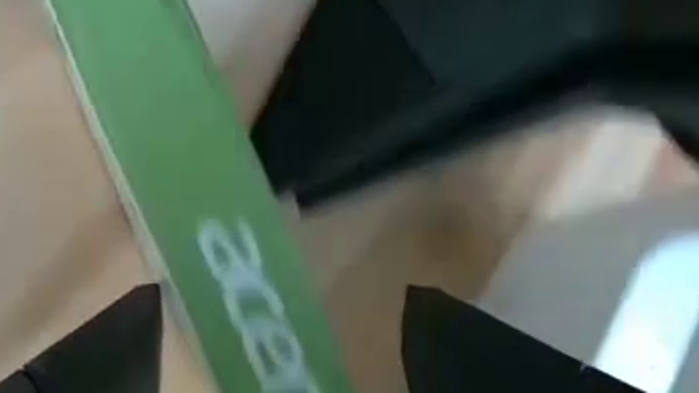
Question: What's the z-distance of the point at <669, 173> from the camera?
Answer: About 0.286 meters.

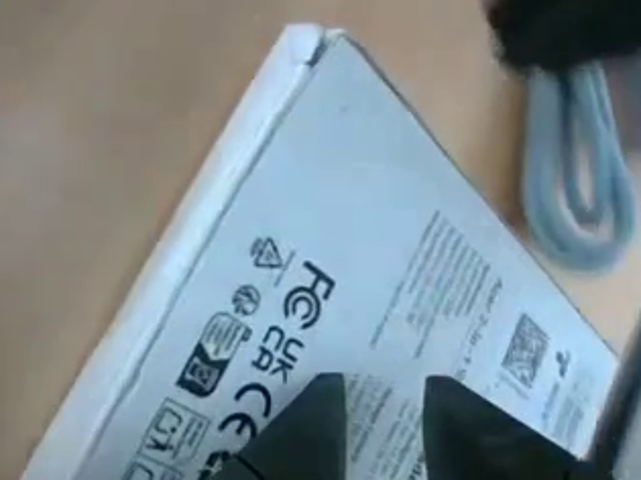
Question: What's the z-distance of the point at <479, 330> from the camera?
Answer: About 0.129 meters.

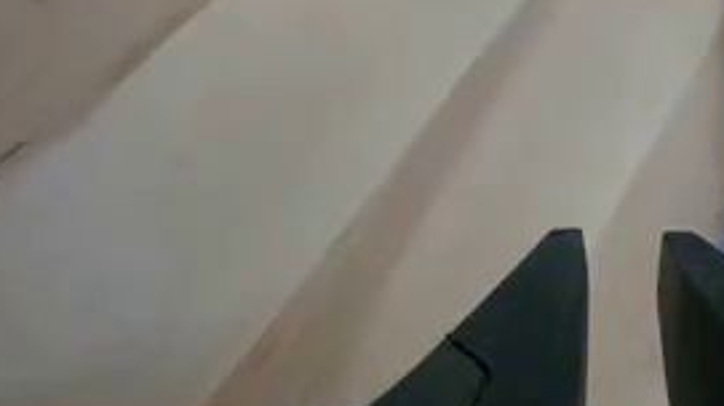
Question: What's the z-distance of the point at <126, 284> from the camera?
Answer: About 0.144 meters.

